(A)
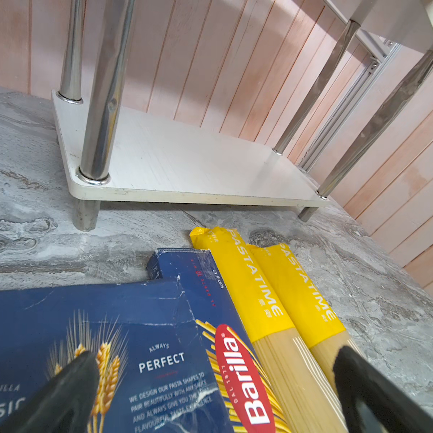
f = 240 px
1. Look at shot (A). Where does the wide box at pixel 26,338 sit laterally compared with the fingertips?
96 millimetres left
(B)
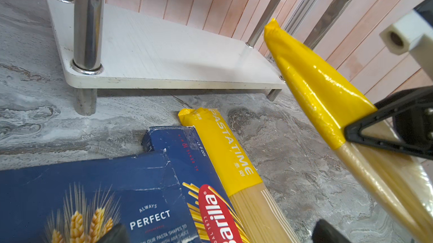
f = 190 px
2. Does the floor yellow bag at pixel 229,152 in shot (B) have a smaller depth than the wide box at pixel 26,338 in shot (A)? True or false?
false
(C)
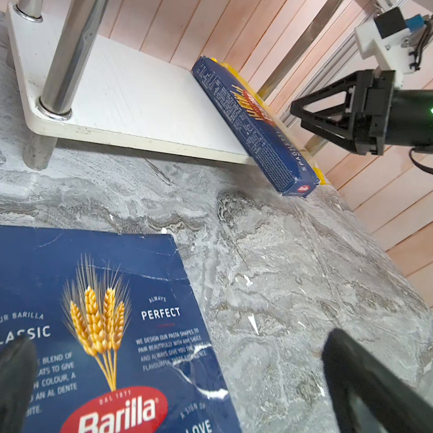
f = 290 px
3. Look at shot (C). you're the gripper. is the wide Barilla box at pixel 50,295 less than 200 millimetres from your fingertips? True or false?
true
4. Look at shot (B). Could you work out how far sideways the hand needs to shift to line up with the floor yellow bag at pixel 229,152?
18 millimetres right
